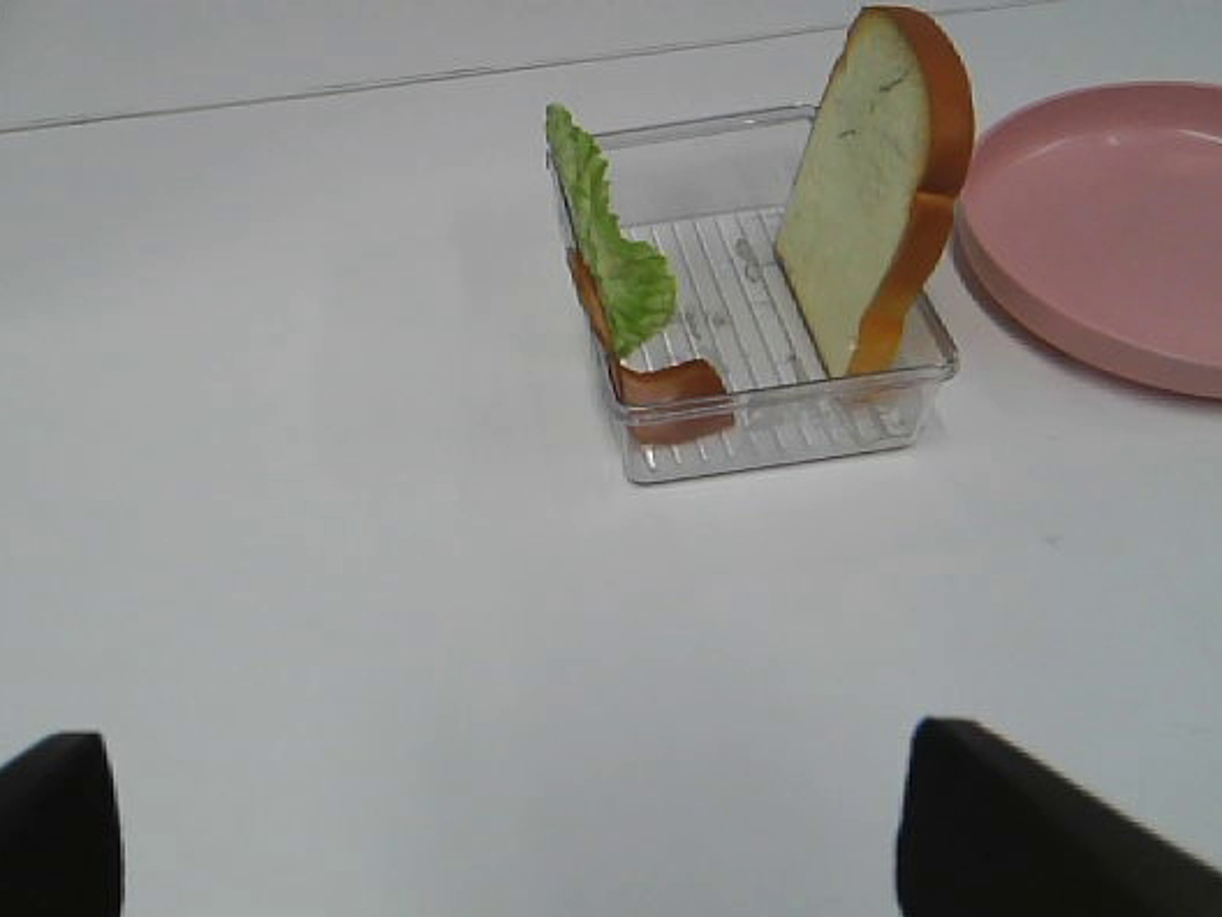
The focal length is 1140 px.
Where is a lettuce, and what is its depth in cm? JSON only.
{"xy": [635, 276], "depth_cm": 47.0}
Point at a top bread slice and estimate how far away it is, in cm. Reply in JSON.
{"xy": [866, 225], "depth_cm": 45.6}
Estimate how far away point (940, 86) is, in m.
0.407
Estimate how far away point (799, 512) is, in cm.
45.7
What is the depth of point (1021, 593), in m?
0.423
